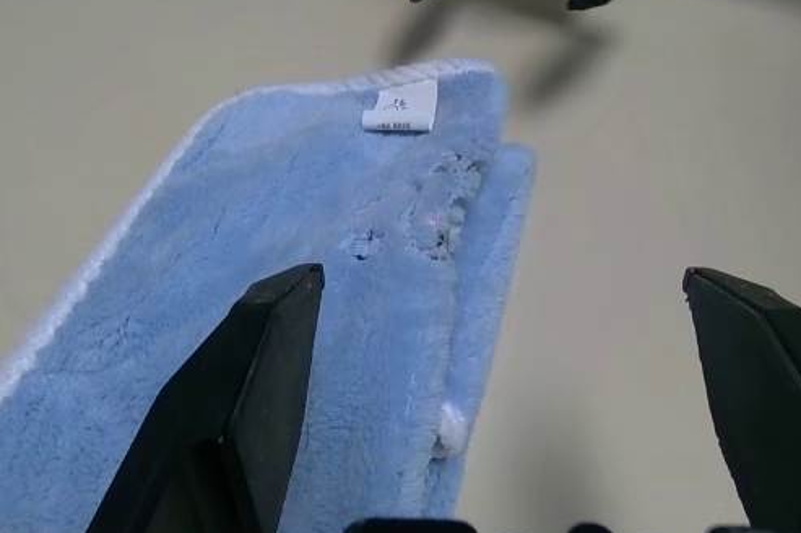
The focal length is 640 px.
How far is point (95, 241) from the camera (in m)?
0.24
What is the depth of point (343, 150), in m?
0.26
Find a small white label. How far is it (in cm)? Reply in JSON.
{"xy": [397, 112], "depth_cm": 26.3}
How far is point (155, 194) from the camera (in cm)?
24.2
